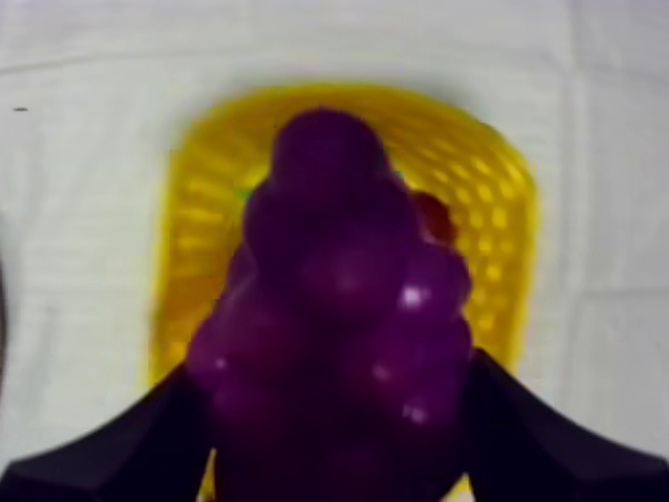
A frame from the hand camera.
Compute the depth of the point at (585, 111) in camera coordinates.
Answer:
About 33.8 cm.
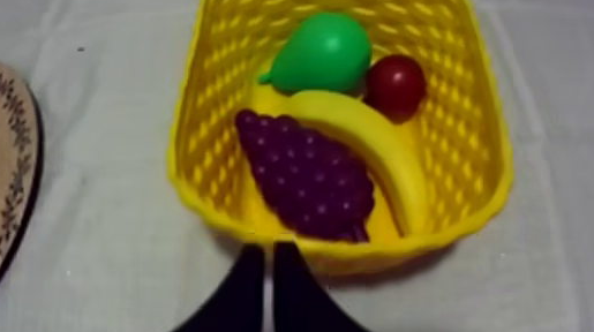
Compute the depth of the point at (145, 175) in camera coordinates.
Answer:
About 32.8 cm.
